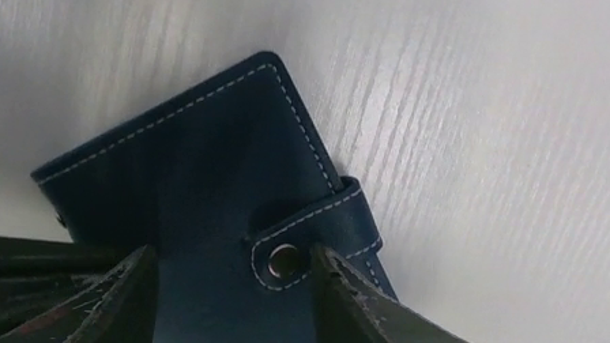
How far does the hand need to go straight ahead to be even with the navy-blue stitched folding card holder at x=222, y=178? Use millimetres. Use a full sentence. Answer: Along the gripper's pointing direction, the navy-blue stitched folding card holder at x=222, y=178 lies ahead of the fingertips by 16 mm.
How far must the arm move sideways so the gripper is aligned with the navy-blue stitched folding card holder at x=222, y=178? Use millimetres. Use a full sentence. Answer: The sideways correction needed to align the end effector with the navy-blue stitched folding card holder at x=222, y=178 is 3 mm to the left.
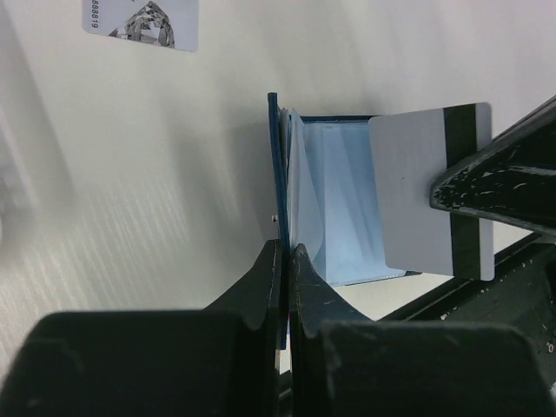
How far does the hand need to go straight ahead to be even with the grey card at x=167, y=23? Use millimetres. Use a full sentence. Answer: Along the gripper's pointing direction, the grey card at x=167, y=23 lies ahead of the fingertips by 103 mm.
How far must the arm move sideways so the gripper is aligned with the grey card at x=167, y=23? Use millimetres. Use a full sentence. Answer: The sideways correction needed to align the end effector with the grey card at x=167, y=23 is 62 mm to the left.
